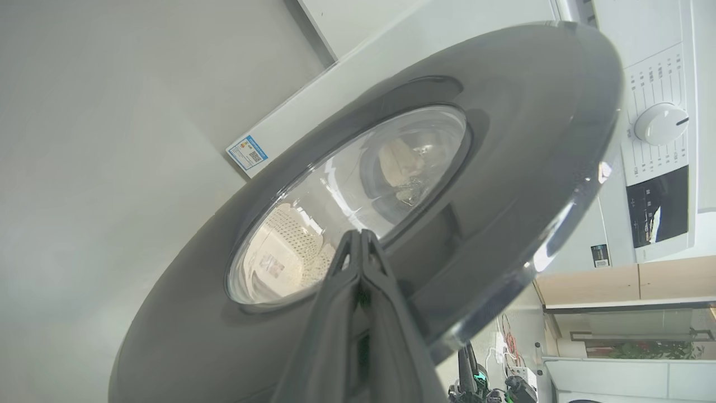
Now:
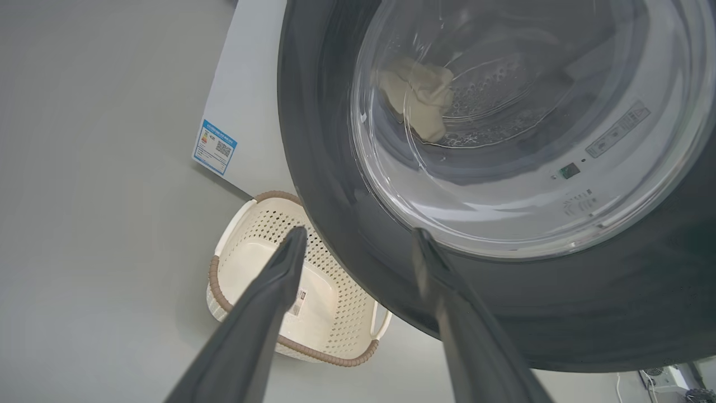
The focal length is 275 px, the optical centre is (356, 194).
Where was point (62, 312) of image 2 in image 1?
[135, 259]
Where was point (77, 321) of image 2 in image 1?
[144, 266]
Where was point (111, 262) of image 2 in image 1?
[168, 228]
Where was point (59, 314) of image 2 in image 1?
[132, 260]
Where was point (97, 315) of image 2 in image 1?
[157, 265]
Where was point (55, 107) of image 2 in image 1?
[132, 91]
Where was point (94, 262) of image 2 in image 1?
[157, 226]
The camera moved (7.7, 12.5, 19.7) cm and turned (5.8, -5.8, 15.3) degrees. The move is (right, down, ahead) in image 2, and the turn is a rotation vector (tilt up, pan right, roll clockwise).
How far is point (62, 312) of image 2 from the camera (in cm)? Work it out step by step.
In image 1: (135, 259)
Lens distortion: too large to triangulate
Depth by eye ≈ 35.8 cm
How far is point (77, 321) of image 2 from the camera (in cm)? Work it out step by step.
In image 1: (144, 266)
Lens distortion: too large to triangulate
Depth by eye ≈ 36.3 cm
